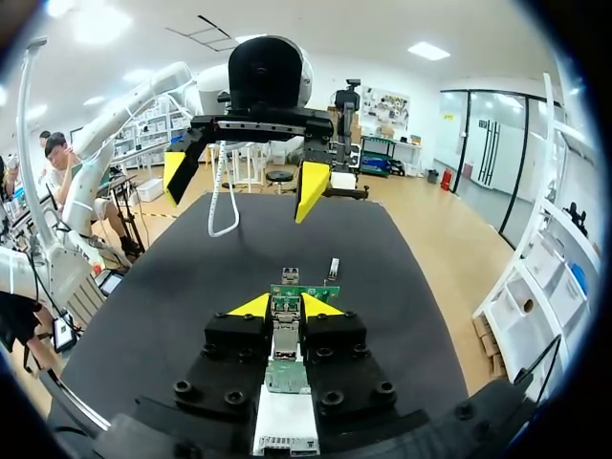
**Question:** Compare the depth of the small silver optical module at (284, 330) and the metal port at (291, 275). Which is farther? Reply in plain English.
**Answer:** The metal port is deeper.

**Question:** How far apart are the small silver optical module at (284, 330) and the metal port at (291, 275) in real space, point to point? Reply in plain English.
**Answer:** Straight line: 0.2 ft.

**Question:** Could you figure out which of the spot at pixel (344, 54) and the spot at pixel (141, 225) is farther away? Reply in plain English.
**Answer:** The farther one is the spot at pixel (344, 54).

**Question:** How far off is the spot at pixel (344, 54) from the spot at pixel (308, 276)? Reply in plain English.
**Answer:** That's roughly 14.2 ft.

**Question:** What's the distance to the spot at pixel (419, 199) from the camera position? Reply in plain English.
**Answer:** Roughly 8.7 ft from the viewpoint.

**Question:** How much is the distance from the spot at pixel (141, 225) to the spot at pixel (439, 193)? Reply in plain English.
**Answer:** Approximately 15.0 ft.

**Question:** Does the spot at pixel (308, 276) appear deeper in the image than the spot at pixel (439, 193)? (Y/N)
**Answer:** N

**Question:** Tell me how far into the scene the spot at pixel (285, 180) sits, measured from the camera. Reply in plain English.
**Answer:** Looks like 7.1 ft.

